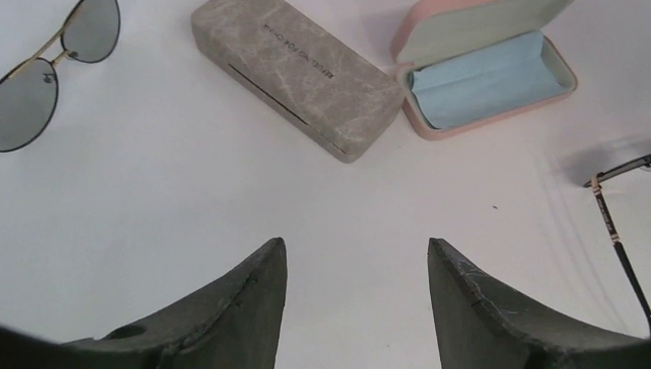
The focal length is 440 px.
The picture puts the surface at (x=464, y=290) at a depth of 9.4 cm.
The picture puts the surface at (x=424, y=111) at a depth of 34.8 cm.
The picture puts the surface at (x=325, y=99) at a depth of 30.7 cm.
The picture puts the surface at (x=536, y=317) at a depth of 7.7 cm.
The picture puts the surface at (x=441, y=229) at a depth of 31.0 cm.
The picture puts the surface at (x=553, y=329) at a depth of 6.9 cm.
